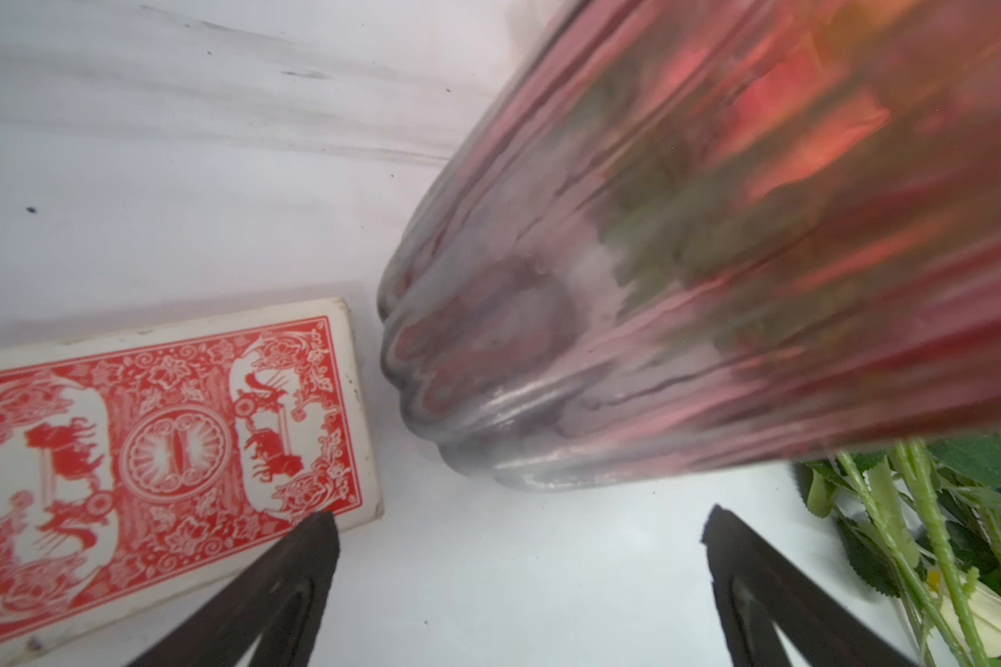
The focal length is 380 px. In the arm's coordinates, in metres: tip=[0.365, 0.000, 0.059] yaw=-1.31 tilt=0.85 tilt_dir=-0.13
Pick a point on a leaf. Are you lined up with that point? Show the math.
Leaf: pixel (975, 495)
Spot straight below the gripper: (470, 507)
Error right in the picture ≈ 0.274 m
Error up in the picture ≈ -0.007 m (as if seen from straight overhead; perspective puts the point's pixel above the landing spot)
Picture right, in the arm's axes = (cos(yaw), sin(yaw)) = (cos(-1.31), sin(-1.31)) = (0.258, -0.966)
Picture up, in the arm's axes = (-sin(yaw), cos(yaw)) = (0.966, 0.258)
Move = error right × picture right + error up × picture up = 0.274 × (0.258, -0.966) + (-0.007) × (0.966, 0.258) = (0.064, -0.266) m
Goal = tip + move = (0.365, 0.000) + (0.064, -0.266) = (0.429, -0.266) m
Length of the move = √(0.064² + (-0.266)²) = 0.274 m
Lined up (within 0.02 m)? 0.274 ≥ 0.02, so no
